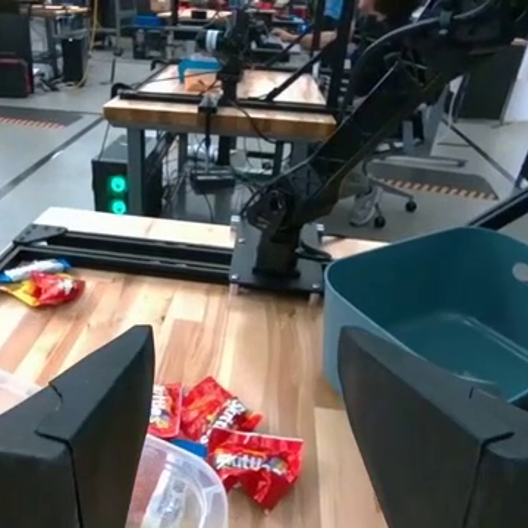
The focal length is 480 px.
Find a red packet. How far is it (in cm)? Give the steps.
Location: (255, 461)
Endpoints: (249, 495), (258, 434)
Size in the image = √((258 - 249)² + (495 - 434)²) = 62 px
True size ≈ 5.2 cm
Depth = focal length · true size / size in the image = 480 · 5.2 / 62 = 40.3 cm
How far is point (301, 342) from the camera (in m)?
0.561
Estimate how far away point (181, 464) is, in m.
0.238
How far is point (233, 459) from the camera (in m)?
0.393
